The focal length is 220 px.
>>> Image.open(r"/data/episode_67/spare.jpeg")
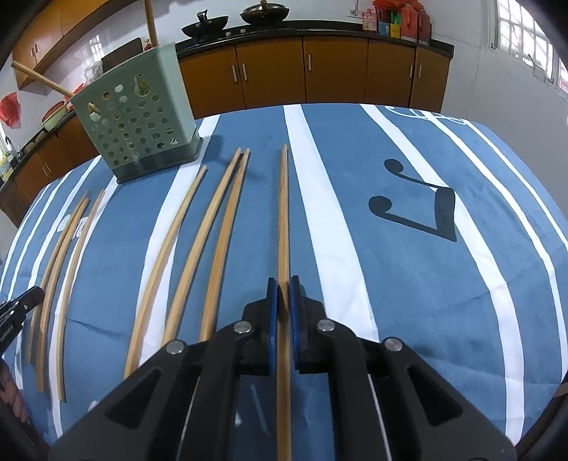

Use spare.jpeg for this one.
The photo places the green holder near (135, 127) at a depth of 18 centimeters.
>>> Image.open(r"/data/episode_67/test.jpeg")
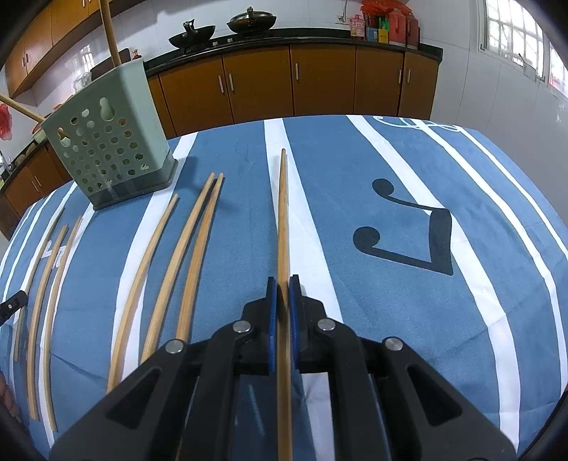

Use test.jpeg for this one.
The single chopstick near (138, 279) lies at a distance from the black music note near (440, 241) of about 24 centimeters.
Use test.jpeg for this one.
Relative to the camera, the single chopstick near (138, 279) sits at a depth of 14 centimeters.
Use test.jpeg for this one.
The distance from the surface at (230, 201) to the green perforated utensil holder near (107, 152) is 15 centimeters.
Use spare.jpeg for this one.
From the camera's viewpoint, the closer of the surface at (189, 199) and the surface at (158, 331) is the surface at (158, 331).
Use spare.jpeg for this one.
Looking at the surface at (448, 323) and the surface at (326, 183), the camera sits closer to the surface at (448, 323).
